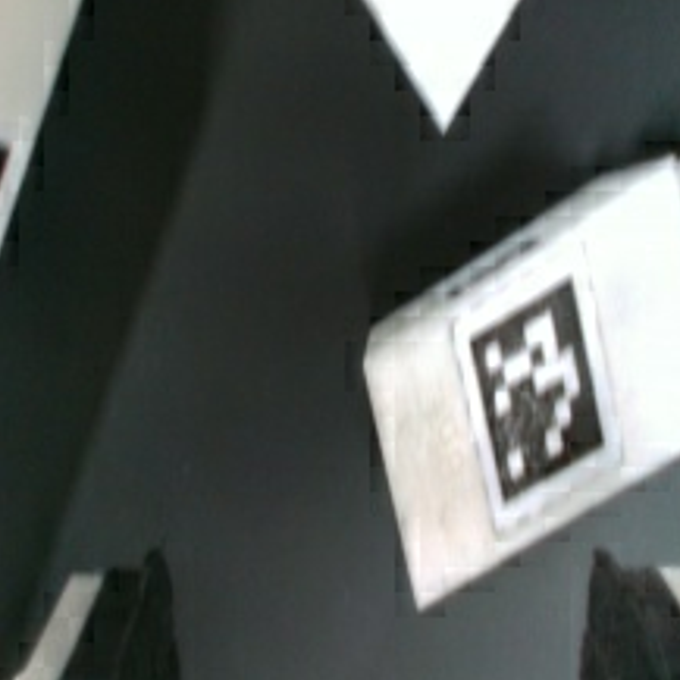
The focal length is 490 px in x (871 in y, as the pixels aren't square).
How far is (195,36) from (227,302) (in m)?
0.038

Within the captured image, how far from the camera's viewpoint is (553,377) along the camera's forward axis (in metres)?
0.094

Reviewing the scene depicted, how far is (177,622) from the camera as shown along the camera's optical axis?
137 millimetres

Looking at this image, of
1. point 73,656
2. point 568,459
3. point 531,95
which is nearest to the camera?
point 73,656

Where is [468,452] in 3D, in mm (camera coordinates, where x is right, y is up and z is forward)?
(25, -12, 96)

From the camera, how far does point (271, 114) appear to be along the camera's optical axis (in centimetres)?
12.5

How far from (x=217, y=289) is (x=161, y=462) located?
3.1 centimetres

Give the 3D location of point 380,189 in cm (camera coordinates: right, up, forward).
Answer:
(1.0, 2.1, 12.4)

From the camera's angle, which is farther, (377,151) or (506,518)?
(377,151)

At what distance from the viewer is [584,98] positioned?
119mm

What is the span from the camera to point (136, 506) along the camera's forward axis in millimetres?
136

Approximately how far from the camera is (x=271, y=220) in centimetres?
12.7

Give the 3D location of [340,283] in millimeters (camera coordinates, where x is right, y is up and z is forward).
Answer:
(0, 8, 127)

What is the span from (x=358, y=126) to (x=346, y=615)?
0.072m

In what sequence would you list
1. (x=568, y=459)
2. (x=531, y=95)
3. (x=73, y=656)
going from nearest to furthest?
(x=73, y=656), (x=568, y=459), (x=531, y=95)

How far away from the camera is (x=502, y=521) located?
0.096 m

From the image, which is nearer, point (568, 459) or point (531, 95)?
point (568, 459)

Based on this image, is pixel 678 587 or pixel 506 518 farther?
pixel 506 518

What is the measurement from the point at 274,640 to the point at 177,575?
0.093ft

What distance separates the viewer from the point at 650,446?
0.093 meters

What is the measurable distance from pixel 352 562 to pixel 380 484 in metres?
0.014

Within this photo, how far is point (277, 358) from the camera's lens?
0.130 m

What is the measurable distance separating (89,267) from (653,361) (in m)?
0.131
